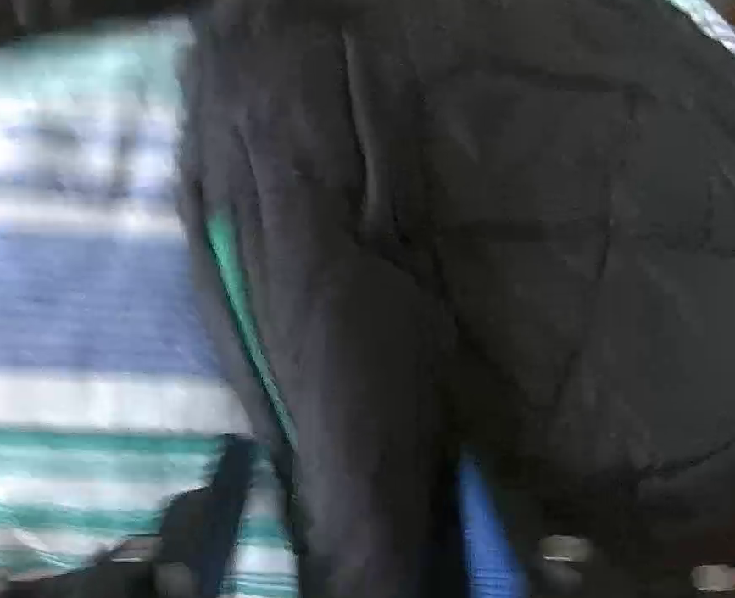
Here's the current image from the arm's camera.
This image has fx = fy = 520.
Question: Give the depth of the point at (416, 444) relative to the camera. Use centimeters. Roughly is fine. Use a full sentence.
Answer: The distance between the lens and the point at (416, 444) is 11 centimeters.

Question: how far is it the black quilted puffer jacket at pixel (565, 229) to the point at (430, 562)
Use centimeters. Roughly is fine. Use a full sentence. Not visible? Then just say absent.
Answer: The vector from the black quilted puffer jacket at pixel (565, 229) to the point at (430, 562) has a length of 13 centimeters.

